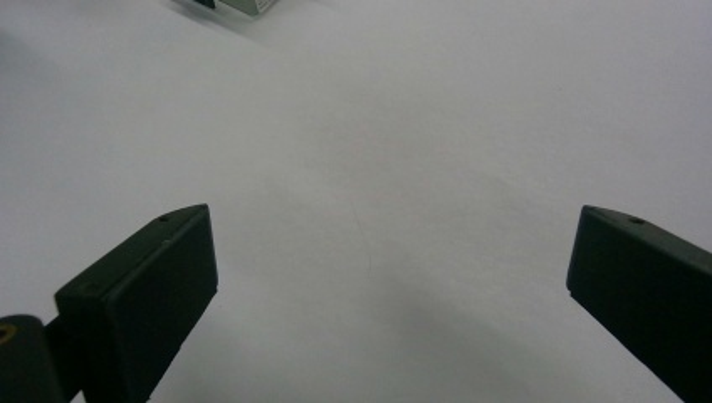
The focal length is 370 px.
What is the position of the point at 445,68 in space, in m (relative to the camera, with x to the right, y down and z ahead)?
(0.050, -0.073, 0.200)

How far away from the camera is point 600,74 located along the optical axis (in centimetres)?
19.6

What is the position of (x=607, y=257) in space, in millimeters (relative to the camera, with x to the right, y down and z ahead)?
(57, 13, 82)

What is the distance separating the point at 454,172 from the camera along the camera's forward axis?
0.172 metres

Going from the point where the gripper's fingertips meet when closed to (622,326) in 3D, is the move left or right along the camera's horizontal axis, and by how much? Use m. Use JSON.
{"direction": "right", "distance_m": 0.050}

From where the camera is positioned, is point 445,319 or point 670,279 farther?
point 445,319

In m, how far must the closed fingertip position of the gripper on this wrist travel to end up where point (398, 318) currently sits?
0.053

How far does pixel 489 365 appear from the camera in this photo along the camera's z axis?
13.8 centimetres

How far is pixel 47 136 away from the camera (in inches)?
7.32

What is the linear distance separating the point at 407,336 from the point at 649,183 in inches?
5.26

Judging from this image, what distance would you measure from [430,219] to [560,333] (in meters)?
0.067

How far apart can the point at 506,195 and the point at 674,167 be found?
0.083m

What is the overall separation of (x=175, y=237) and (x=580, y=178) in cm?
17.2

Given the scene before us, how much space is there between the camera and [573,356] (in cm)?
13.8

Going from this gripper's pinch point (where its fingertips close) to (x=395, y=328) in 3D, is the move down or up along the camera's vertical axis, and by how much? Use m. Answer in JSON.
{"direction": "down", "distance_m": 0.044}

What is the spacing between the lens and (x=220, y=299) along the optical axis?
15.0 centimetres

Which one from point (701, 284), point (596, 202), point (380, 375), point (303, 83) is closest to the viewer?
point (701, 284)

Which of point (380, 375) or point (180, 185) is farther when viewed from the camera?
point (180, 185)

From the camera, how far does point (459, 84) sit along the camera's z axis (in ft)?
0.638

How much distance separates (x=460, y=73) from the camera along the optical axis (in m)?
0.198

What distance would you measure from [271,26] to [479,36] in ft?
0.400

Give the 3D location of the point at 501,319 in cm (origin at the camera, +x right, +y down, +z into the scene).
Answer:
(5.8, 4.7, 14.4)

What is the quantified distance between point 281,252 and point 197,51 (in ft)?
0.438

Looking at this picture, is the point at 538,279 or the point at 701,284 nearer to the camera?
the point at 701,284

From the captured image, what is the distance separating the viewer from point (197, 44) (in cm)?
21.1

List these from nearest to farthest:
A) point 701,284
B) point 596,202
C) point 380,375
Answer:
point 701,284, point 380,375, point 596,202

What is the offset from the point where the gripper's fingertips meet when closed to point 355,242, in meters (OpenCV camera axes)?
(-0.009, 0.012, 0.047)
